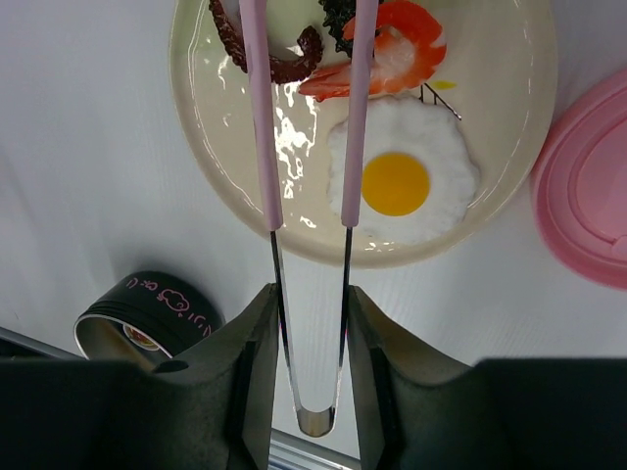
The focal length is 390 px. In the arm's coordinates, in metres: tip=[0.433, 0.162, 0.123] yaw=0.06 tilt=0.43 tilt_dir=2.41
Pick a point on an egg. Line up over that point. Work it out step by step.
Egg: pixel (421, 176)
Spot straight below the gripper: (365, 185)
Offset right in the image ≈ 0.032 m
Offset up in the image ≈ 0.009 m
Image right, in the arm's axes = (cos(yaw), sin(yaw)) = (cos(0.06), sin(0.06)) = (0.998, 0.060)
Image up, in the arm's axes = (-sin(yaw), cos(yaw)) = (-0.060, 0.998)
Move = offset right * image right + offset up * image up = 0.032 * (0.998, 0.060) + 0.009 * (-0.060, 0.998) = (0.031, 0.011) m
Goal = tip + move = (0.433, 0.162) + (0.031, 0.011) = (0.464, 0.173) m
Length of the move = sqrt(0.031^2 + 0.011^2) = 0.033 m
Lined up before the move (within 0.02 m)? 0.033 >= 0.02, so no
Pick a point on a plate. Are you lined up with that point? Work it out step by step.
Plate: pixel (500, 64)
Spot straight below the gripper: (365, 185)
Offset right in the image ≈ 0.060 m
Offset up in the image ≈ 0.069 m
Image right, in the arm's axes = (cos(yaw), sin(yaw)) = (cos(0.06), sin(0.06)) = (0.998, 0.060)
Image up, in the arm's axes = (-sin(yaw), cos(yaw)) = (-0.060, 0.998)
Move = offset right * image right + offset up * image up = 0.060 * (0.998, 0.060) + 0.069 * (-0.060, 0.998) = (0.056, 0.072) m
Goal = tip + move = (0.433, 0.162) + (0.056, 0.072) = (0.489, 0.234) m
Length of the move = sqrt(0.056^2 + 0.072^2) = 0.091 m
Lined up (within 0.02 m)? 0.091 >= 0.02, so no
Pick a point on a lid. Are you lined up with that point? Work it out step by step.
Lid: pixel (580, 173)
Spot straight below the gripper: (365, 185)
Offset right in the image ≈ 0.111 m
Offset up in the image ≈ 0.017 m
Image right, in the arm's axes = (cos(yaw), sin(yaw)) = (cos(0.06), sin(0.06)) = (0.998, 0.060)
Image up, in the arm's axes = (-sin(yaw), cos(yaw)) = (-0.060, 0.998)
Move = offset right * image right + offset up * image up = 0.111 * (0.998, 0.060) + 0.017 * (-0.060, 0.998) = (0.110, 0.024) m
Goal = tip + move = (0.433, 0.162) + (0.110, 0.024) = (0.543, 0.186) m
Length of the move = sqrt(0.110^2 + 0.024^2) = 0.113 m
Lined up (within 0.02 m)? 0.113 >= 0.02, so no
